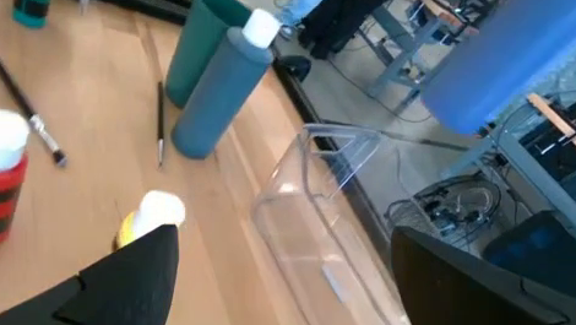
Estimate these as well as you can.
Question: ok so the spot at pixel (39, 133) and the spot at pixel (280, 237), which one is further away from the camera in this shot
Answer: The spot at pixel (280, 237).

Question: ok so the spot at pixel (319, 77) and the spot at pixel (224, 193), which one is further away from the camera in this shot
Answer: The spot at pixel (319, 77).

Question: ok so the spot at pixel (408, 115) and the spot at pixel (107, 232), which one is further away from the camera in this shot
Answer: The spot at pixel (408, 115).

